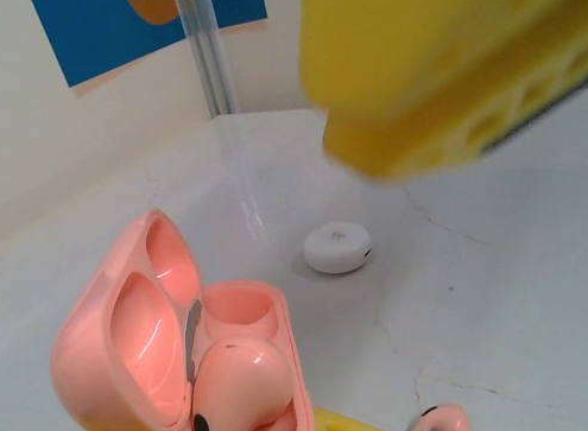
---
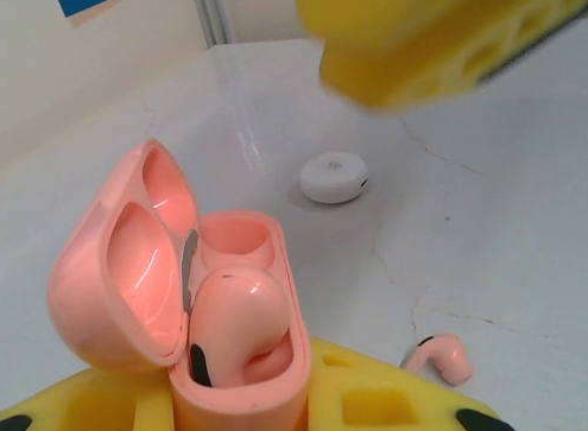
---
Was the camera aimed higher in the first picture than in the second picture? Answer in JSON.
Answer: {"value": "yes"}
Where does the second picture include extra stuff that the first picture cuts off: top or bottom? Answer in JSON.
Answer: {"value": "bottom"}
